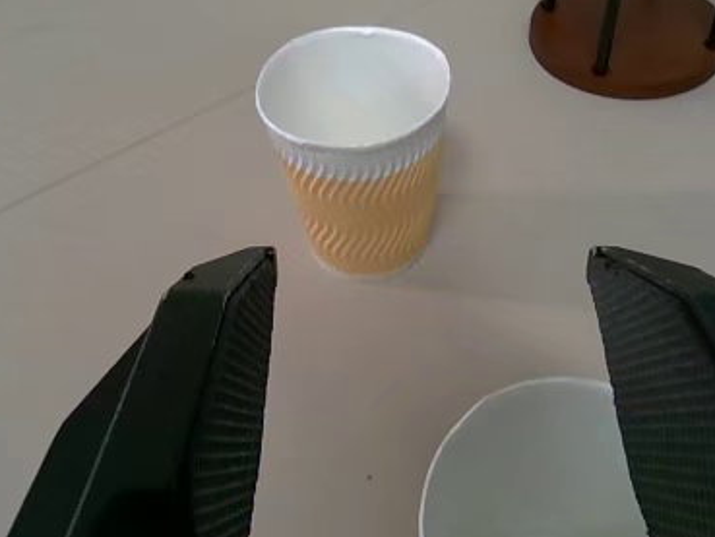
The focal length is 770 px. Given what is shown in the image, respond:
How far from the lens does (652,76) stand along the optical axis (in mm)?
384

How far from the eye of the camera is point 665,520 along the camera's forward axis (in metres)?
0.081

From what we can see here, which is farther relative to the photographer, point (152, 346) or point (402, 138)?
point (402, 138)

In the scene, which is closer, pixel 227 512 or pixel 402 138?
pixel 227 512

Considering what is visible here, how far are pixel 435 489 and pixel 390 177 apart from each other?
123mm

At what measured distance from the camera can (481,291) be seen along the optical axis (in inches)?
12.81

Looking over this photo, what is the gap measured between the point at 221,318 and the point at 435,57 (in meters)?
0.234

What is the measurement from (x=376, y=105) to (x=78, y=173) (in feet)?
0.566

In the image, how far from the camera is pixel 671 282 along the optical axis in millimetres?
82

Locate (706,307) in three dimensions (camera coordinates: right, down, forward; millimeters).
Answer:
(34, 4, 76)

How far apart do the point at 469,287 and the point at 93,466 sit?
0.273m

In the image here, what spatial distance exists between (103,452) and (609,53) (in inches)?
14.61

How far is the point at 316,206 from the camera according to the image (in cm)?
28.9

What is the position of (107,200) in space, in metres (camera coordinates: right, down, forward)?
(-0.124, -0.034, 0.377)

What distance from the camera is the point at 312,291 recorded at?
33.4 centimetres

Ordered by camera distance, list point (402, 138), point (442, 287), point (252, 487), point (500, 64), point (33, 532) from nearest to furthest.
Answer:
point (33, 532), point (252, 487), point (402, 138), point (442, 287), point (500, 64)

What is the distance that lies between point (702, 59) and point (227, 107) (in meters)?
0.252

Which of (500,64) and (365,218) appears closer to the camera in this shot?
(365,218)

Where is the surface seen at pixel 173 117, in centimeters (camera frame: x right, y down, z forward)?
(-10.1, -8.3, 41.3)

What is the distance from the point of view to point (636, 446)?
8.9cm

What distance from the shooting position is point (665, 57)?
393mm

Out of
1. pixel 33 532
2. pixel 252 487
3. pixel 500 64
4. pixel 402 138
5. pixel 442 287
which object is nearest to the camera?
pixel 33 532

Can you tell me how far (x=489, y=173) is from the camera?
36.6cm
